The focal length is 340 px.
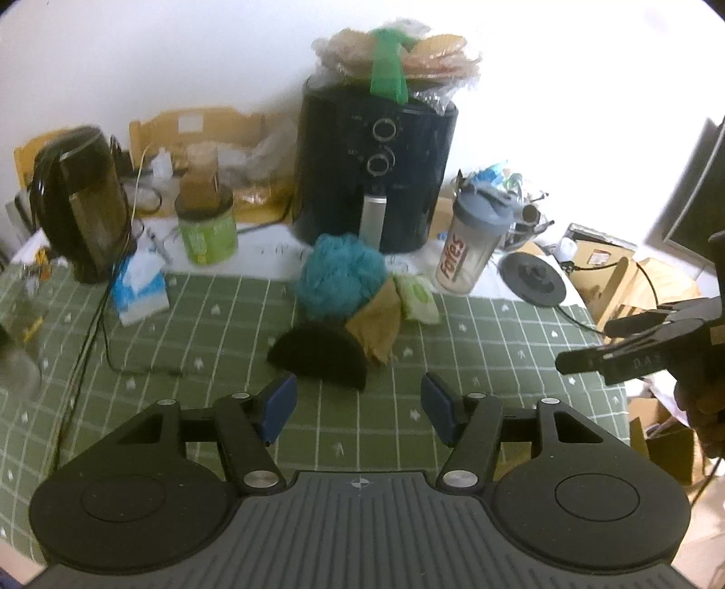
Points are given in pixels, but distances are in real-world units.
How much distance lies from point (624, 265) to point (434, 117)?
45.0 cm

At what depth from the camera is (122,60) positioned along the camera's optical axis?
54.2cm

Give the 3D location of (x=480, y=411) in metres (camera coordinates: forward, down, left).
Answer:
(0.087, 0.031, -0.034)

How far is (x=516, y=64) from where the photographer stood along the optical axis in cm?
58.2

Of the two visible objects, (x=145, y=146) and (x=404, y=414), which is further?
(x=145, y=146)

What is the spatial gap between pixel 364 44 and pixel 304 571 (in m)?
0.442

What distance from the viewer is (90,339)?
384mm

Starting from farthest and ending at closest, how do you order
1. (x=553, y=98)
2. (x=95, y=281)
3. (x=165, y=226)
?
(x=553, y=98) → (x=165, y=226) → (x=95, y=281)

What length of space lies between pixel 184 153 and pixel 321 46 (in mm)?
445

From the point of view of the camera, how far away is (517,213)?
1.475 feet

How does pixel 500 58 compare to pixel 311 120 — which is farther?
pixel 500 58

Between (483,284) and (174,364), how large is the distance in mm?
511

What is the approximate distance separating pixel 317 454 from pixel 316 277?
21.5cm

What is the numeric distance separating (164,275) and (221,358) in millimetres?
203

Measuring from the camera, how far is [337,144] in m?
0.423

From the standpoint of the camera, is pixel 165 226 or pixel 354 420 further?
pixel 165 226

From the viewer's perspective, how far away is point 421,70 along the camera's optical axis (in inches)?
12.47

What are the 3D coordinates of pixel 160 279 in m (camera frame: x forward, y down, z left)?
(0.436, -0.031, 0.293)

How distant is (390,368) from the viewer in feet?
1.427

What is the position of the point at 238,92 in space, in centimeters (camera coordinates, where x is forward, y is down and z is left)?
(66.1, -50.2, 29.2)

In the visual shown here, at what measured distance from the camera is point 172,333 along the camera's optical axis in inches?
16.55

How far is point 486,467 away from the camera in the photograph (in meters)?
0.061

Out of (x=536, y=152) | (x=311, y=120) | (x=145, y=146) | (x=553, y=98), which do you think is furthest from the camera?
(x=536, y=152)
